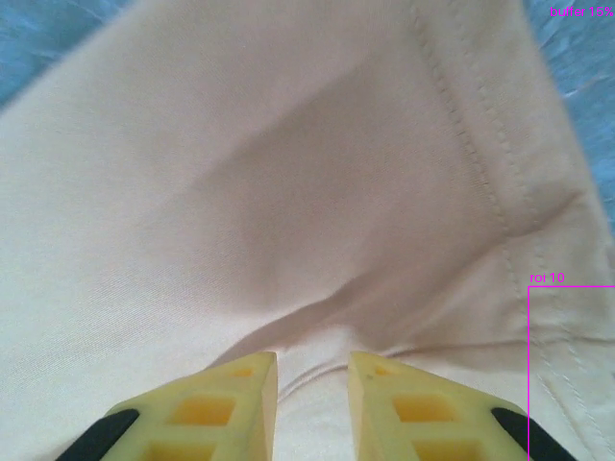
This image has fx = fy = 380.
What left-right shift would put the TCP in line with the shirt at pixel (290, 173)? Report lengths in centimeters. 0.6 cm left.
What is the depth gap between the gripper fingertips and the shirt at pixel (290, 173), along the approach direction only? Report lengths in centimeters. 2.4 cm.
